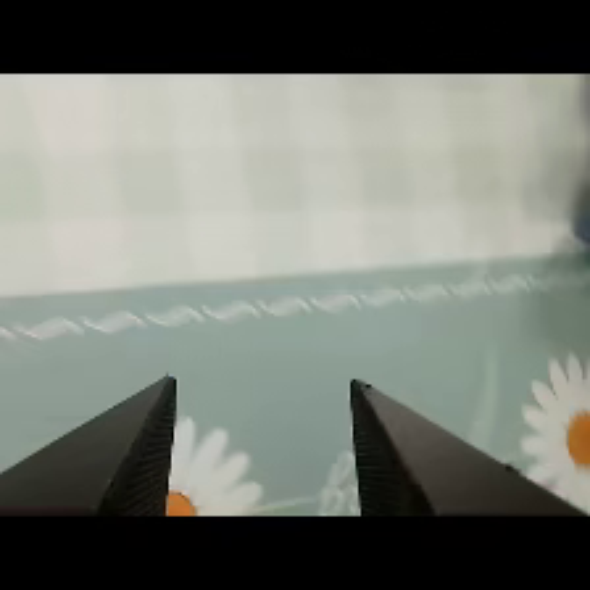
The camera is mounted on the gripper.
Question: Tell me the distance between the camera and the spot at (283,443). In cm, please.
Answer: 37.8 cm

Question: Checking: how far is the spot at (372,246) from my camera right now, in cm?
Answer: 41.5 cm

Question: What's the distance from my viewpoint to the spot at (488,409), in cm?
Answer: 43.0 cm

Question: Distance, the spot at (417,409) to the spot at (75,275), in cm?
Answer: 22.9 cm

